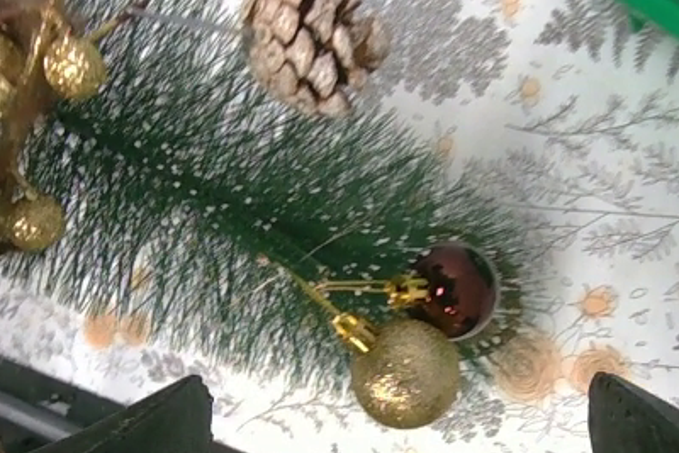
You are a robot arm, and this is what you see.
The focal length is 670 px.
Prompt: To get rid of the dark red bauble with a single half-width crop, which side should I cut away, left or right?
Response: right

Prompt: Would denying that the dark red bauble is to the right of the pinecone be a mistake?
Response: yes

Prompt: Printing this photo line by line beginning at the top, would the pinecone start printing later than the dark red bauble?
Response: no

